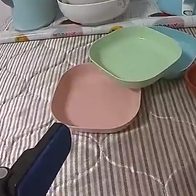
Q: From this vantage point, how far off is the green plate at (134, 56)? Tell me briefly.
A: Around 40.1 cm.
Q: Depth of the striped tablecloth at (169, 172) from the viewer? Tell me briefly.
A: 28.1 cm or so.
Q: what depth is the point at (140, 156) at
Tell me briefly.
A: I'd estimate 30.6 cm.
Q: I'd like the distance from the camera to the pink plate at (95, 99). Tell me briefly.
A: The camera is 38.7 cm from the pink plate at (95, 99).
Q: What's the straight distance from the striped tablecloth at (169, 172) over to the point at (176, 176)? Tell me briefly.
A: Around 1.1 cm.
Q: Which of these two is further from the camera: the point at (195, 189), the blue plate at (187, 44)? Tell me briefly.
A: The farther one is the blue plate at (187, 44).
